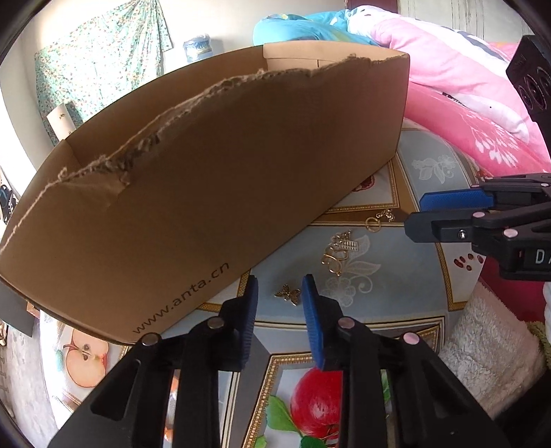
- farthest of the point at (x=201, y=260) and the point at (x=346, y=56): the point at (x=346, y=56)
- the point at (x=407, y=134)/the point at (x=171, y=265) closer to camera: the point at (x=171, y=265)
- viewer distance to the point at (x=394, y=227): 150 mm
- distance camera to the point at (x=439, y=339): 93 mm
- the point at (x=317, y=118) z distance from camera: 97 mm
